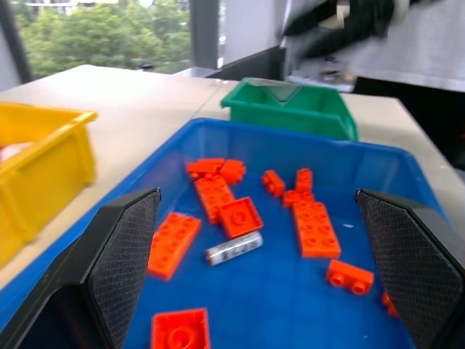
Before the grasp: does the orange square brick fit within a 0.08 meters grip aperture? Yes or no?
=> yes
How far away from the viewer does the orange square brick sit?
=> It's about 0.253 meters away.
